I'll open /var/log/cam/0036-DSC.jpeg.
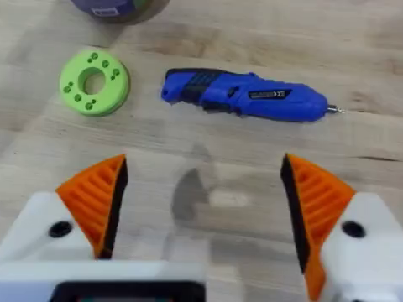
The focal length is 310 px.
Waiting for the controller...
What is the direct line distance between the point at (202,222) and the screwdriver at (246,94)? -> ~17.1 cm.
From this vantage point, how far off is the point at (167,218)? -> ~39.7 cm.
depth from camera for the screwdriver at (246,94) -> ~34.0 cm.
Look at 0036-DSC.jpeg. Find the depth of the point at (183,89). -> ~34.8 cm.
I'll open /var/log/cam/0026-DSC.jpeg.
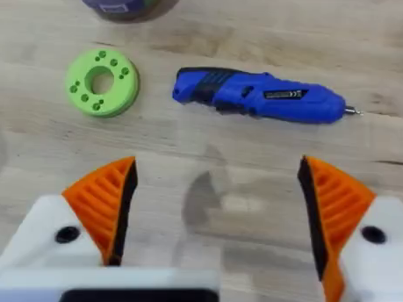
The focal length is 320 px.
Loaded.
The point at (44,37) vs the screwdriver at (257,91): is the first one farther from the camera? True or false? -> True.
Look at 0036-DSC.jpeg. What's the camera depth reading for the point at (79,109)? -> ~39.8 cm.
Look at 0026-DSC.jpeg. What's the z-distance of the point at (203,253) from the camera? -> ~39.1 cm.
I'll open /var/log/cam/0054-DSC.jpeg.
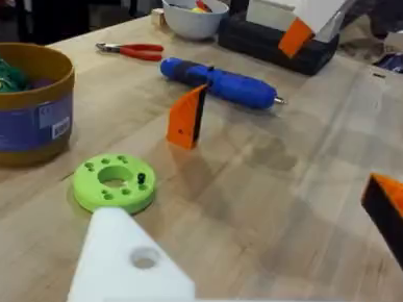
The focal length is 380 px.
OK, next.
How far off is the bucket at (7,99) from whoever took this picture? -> ~36.7 cm.
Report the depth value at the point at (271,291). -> ~33.9 cm.
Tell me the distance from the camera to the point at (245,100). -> ~61.6 cm.
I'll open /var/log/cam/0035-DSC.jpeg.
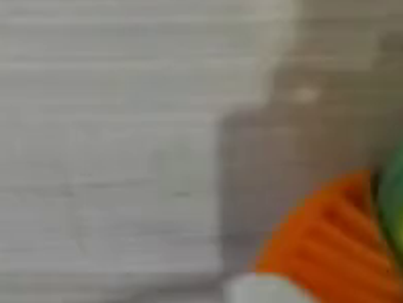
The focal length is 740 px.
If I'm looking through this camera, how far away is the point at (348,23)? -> ~17.5 cm.
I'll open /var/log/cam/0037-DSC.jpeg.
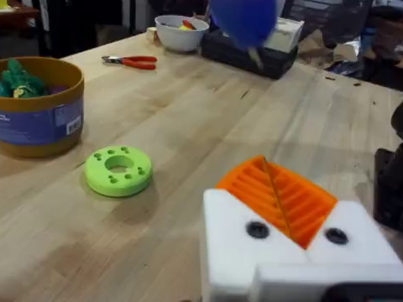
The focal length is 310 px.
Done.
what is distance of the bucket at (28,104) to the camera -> ~35.6 cm.
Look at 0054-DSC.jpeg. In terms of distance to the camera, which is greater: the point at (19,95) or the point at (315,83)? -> The point at (315,83).
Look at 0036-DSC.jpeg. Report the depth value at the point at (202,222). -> ~39.5 cm.
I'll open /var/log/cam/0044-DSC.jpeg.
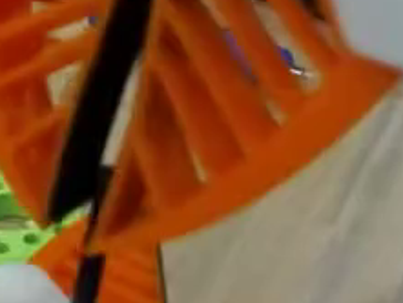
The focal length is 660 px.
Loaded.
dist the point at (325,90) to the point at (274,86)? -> ~0.9 cm.
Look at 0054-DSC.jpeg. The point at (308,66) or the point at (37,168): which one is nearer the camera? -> The point at (37,168).
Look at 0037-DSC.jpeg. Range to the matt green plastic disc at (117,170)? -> ~41.5 cm.
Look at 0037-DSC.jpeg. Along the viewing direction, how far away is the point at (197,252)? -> ~33.3 cm.
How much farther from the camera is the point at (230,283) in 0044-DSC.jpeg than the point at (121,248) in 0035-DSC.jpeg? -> 20.4 cm.
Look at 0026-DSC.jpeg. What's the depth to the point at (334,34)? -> ~41.5 cm.
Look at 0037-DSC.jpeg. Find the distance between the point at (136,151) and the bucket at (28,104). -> ~14.6 cm.
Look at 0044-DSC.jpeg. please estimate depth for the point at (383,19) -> ~10.0 cm.
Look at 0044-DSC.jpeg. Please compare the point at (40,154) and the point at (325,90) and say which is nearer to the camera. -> The point at (325,90).
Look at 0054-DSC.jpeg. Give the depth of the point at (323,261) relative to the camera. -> ~37.8 cm.
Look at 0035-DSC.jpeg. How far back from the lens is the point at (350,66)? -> ~17.8 cm.
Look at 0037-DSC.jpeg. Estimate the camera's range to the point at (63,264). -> ~29.7 cm.
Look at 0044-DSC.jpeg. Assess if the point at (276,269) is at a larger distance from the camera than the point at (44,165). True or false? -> True.
